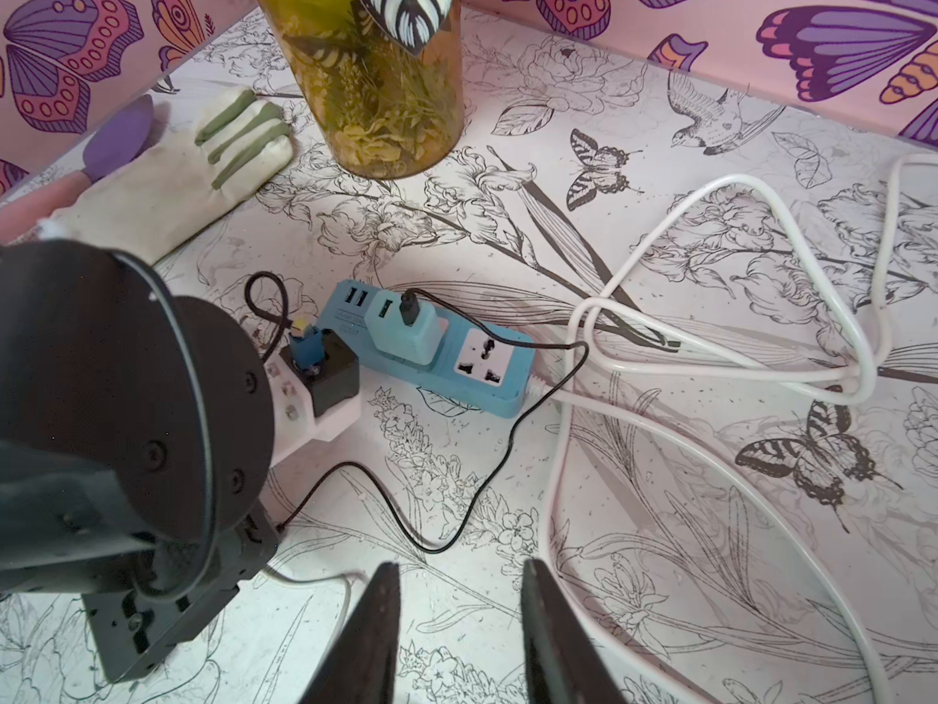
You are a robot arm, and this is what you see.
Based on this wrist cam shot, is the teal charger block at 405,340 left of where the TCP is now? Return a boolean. True
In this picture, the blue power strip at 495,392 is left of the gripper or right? right
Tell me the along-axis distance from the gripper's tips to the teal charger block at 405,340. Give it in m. 0.161
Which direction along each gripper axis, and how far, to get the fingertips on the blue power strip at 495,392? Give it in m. right 0.022 / down 0.055 / forward 0.167
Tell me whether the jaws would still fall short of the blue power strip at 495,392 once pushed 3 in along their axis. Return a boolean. True
